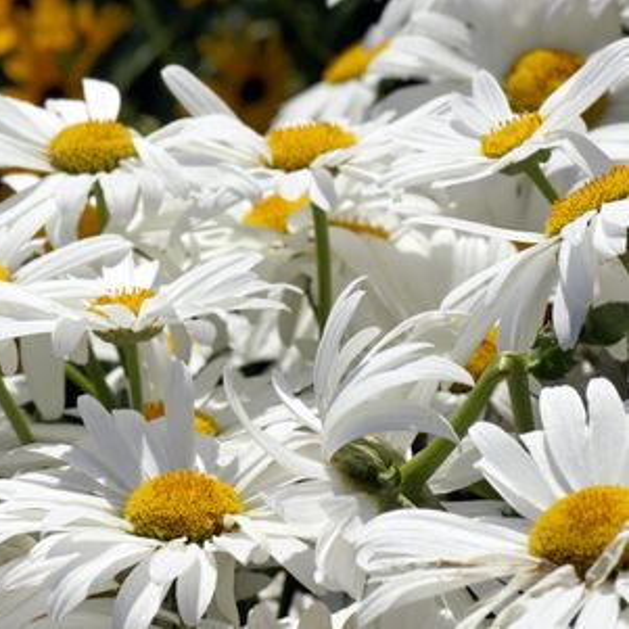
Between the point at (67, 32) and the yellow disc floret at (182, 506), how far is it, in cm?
approximately 51 cm

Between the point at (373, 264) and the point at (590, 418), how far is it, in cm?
approximately 15 cm

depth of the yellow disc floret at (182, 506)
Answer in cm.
approximately 60 cm

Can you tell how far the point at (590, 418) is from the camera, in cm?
approximately 58 cm

